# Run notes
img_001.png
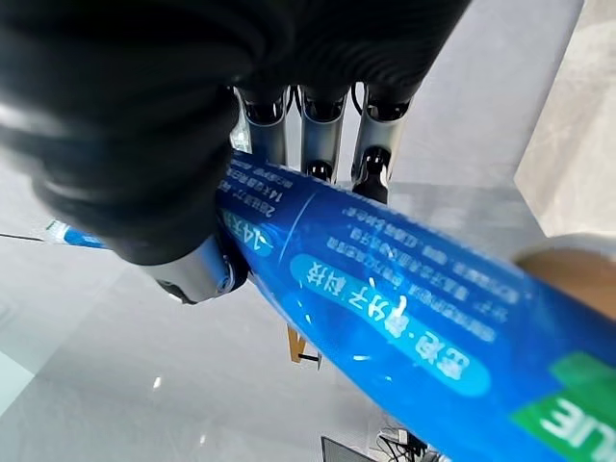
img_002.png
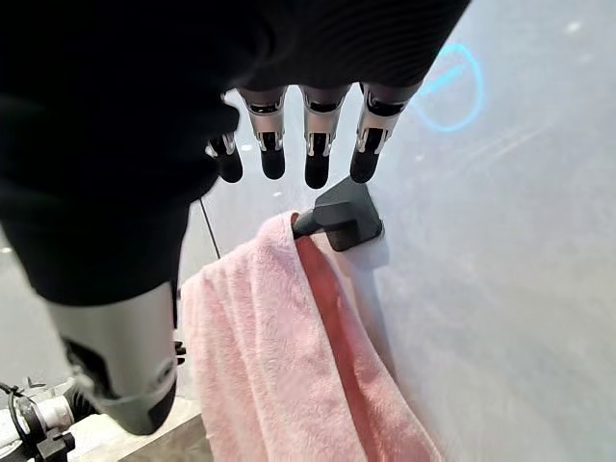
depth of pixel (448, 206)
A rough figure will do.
269 mm

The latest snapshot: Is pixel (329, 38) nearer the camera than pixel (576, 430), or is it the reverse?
pixel (329, 38)

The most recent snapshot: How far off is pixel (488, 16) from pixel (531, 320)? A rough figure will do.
238 mm

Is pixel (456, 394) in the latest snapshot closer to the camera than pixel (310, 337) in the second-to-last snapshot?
nope

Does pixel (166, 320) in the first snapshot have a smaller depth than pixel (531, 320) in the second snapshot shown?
nope

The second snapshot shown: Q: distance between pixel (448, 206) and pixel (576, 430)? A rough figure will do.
189 mm

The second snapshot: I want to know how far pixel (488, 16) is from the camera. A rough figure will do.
238 mm

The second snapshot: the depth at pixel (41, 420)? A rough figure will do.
422 mm

